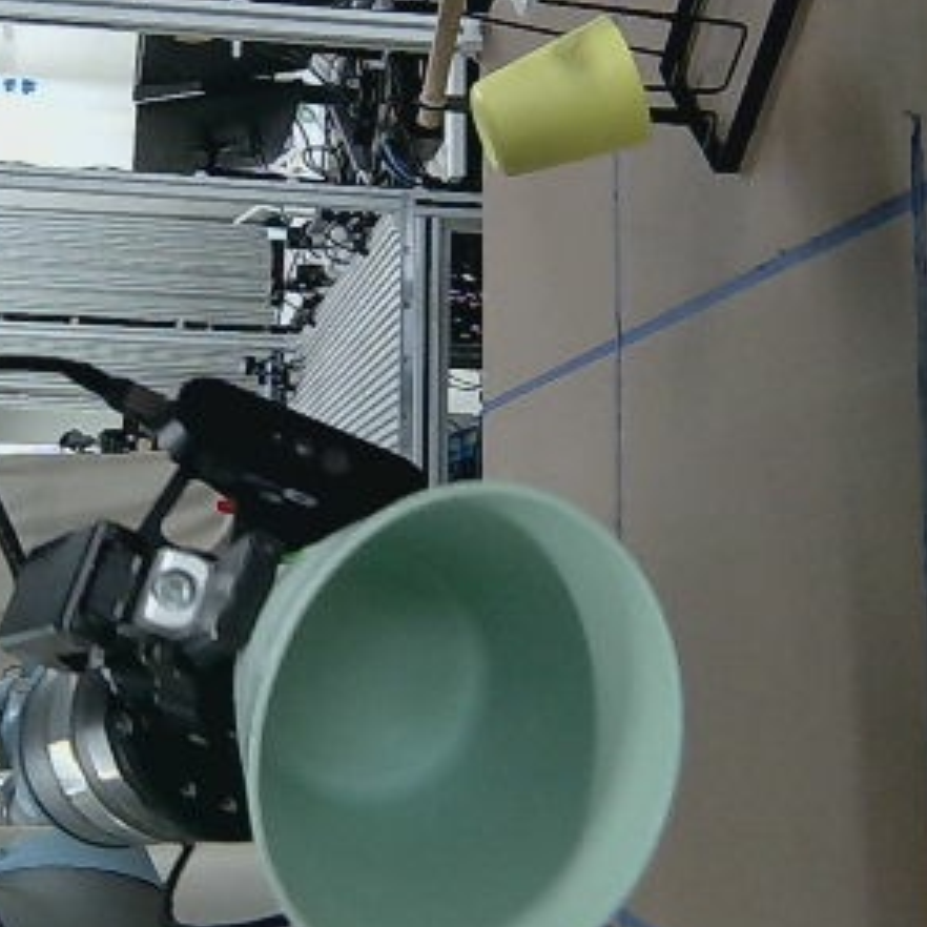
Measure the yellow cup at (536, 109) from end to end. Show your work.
Physical span ≈ 9.3 cm
Opposite edges: (476, 132), (639, 72)
Apparent span = √((639 − 476)² + (132 − 72)²) = 174 px
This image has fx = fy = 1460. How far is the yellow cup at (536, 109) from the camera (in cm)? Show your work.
Distance = focal length × physical span / apparent span = 1460 × 9.3 / 174 = 78.0 cm
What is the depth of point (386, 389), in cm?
220.7
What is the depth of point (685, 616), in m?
0.920
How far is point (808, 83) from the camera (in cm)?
77.6
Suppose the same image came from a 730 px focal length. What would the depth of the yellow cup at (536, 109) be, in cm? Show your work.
Distance = focal length × physical span / apparent span = 730 × 9.3 / 174 = 39.0 cm
